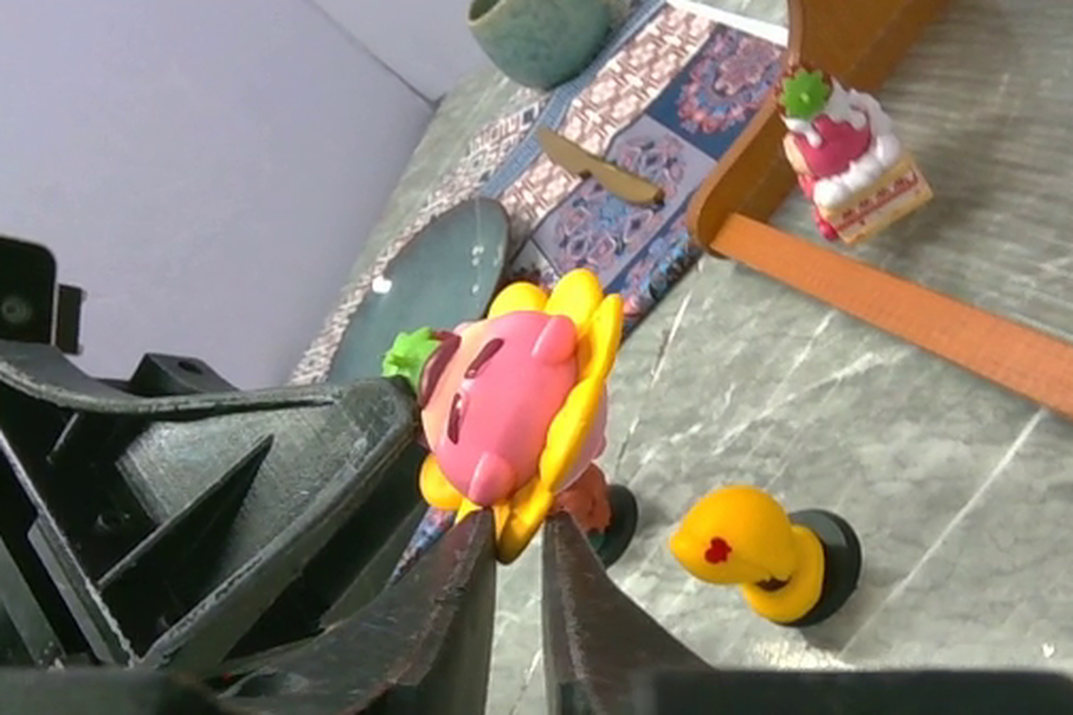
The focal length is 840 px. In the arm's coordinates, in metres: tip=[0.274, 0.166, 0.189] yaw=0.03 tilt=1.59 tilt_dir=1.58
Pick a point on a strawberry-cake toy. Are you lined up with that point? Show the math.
Strawberry-cake toy: pixel (509, 386)
Going straight down, the gripper lands at: (516, 529)
Error right in the picture ~ 0.015 m
Error up in the picture ~ 0.014 m
Picture right, in the arm's axes = (cos(yaw), sin(yaw)) = (cos(0.03), sin(0.03)) = (1.000, 0.030)
Picture up, in the arm's axes = (-sin(yaw), cos(yaw)) = (-0.030, 1.000)
Move = error right * picture right + error up * picture up = 0.015 * (1.000, 0.030) + 0.014 * (-0.030, 1.000) = (0.015, 0.014) m
Target = tip + move = (0.274, 0.166) + (0.015, 0.014) = (0.289, 0.180) m
Length of the move = sqrt(0.015**2 + 0.014**2) = 0.021 m
Lined up (within 0.02 m)? 0.021 >= 0.02, so no
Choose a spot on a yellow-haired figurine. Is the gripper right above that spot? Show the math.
Yellow-haired figurine: pixel (793, 562)
Going straight down, the gripper lands at: (516, 529)
Error right in the picture ~ -0.023 m (measured parallel to the ground, though from here the point appears right of the landing spot)
Error up in the picture ~ 0.070 m (measured parallel to the ground, though from here the point appears below the landing spot)
Picture right, in the arm's axes = (cos(yaw), sin(yaw)) = (cos(0.03), sin(0.03)) = (1.000, 0.030)
Picture up, in the arm's axes = (-sin(yaw), cos(yaw)) = (-0.030, 1.000)
Move = error right * picture right + error up * picture up = -0.023 * (1.000, 0.030) + 0.070 * (-0.030, 1.000) = (-0.025, 0.069) m
Target = tip + move = (0.274, 0.166) + (-0.025, 0.069) = (0.249, 0.235) m
Length of the move = sqrt((-0.025)**2 + 0.069**2) = 0.073 m
Lined up (within 0.02 m)? 0.073 >= 0.02, so no
